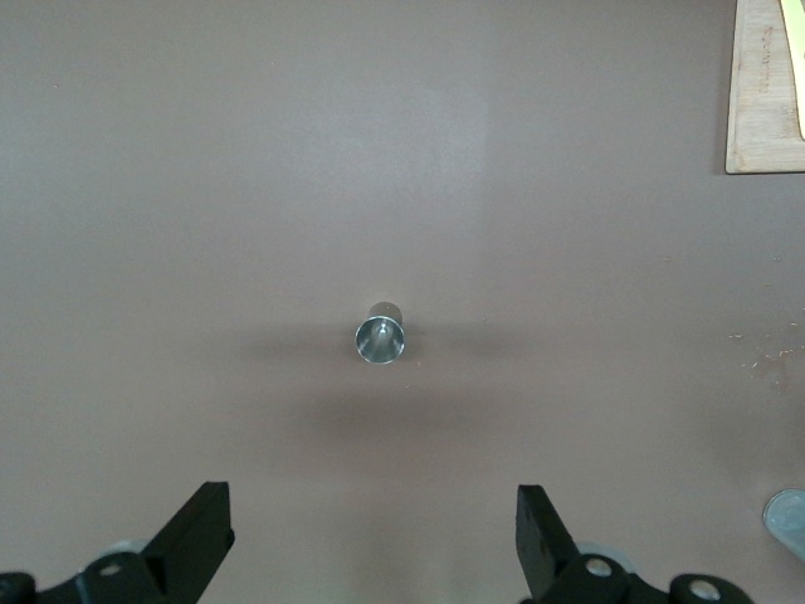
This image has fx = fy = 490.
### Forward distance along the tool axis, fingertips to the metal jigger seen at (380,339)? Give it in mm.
321

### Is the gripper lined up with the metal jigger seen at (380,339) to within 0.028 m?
yes

